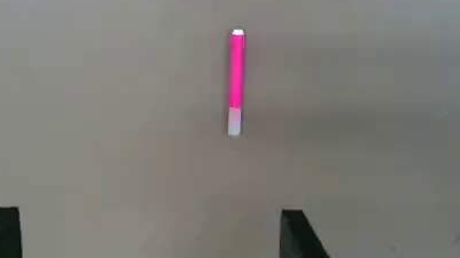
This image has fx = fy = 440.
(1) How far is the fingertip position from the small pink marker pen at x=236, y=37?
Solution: Roughly 39.7 cm.
